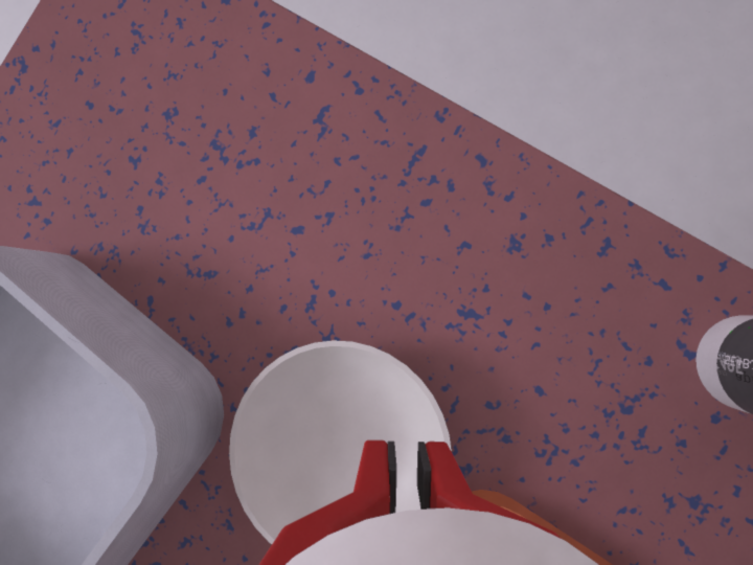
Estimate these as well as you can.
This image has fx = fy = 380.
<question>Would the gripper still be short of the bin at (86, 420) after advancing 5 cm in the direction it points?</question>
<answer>yes</answer>
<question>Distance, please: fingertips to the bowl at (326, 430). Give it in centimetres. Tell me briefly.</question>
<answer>The bowl is 12.4 cm away.</answer>
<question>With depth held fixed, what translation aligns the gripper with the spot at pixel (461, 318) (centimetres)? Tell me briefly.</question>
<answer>That's 4.2 cm to the right and 2.6 cm up.</answer>
